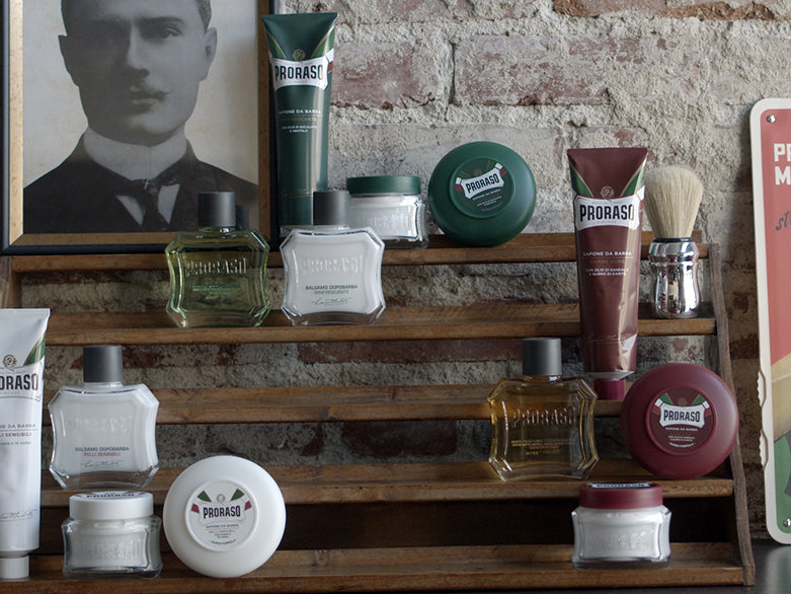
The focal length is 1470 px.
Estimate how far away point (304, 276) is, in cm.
101.4
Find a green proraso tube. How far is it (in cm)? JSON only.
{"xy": [299, 108], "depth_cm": 104.8}
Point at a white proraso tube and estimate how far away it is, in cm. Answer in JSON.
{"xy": [9, 430], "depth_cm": 95.9}
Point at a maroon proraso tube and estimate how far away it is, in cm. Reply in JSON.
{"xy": [607, 262], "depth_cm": 100.2}
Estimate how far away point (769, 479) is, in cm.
109.0
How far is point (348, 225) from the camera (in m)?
1.03
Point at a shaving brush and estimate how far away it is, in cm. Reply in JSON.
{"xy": [674, 239], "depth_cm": 104.3}
